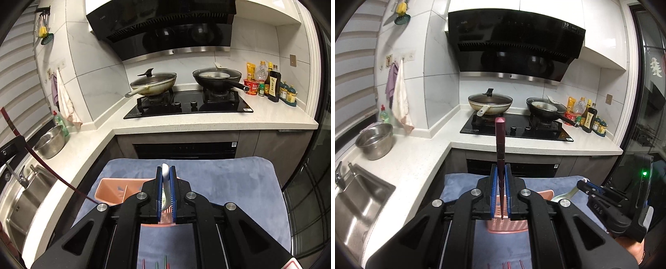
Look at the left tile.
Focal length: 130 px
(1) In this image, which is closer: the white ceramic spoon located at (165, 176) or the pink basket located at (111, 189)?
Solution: the white ceramic spoon
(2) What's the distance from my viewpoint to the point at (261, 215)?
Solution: 23.8 cm
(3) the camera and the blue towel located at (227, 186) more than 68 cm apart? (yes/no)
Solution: no
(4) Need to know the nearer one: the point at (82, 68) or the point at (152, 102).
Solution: the point at (82, 68)
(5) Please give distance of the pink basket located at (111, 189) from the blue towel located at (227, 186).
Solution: 33.6 cm
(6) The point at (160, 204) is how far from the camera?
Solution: 7.5 cm
